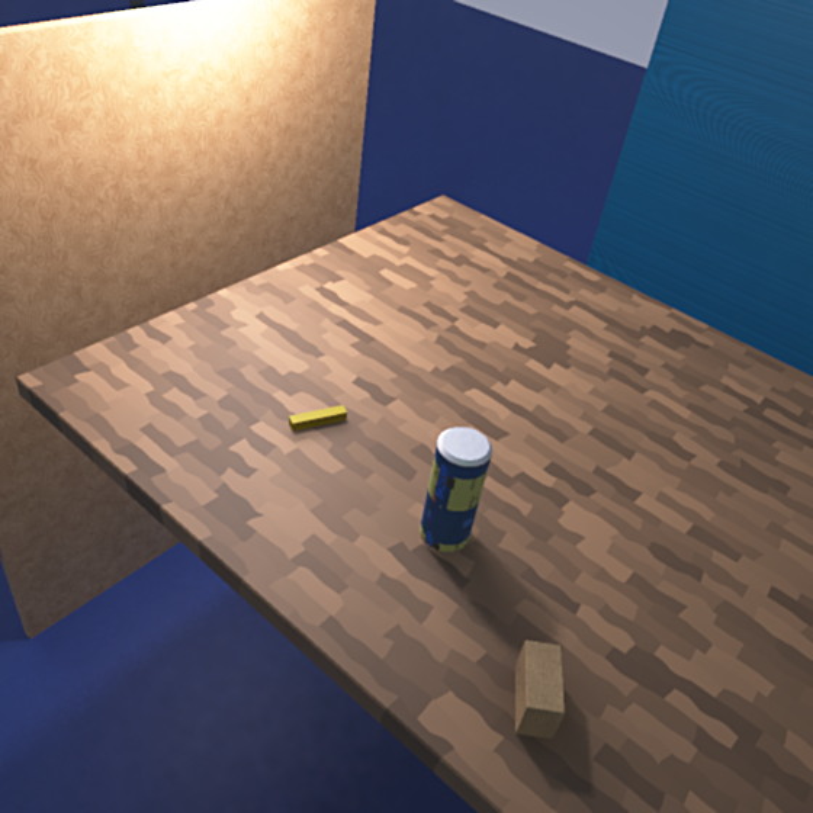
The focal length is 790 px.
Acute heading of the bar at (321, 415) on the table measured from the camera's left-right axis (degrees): 25
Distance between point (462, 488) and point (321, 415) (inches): 10
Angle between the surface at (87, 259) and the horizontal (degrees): 90
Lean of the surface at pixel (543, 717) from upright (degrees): 1
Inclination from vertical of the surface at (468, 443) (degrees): 90
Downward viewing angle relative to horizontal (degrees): 40
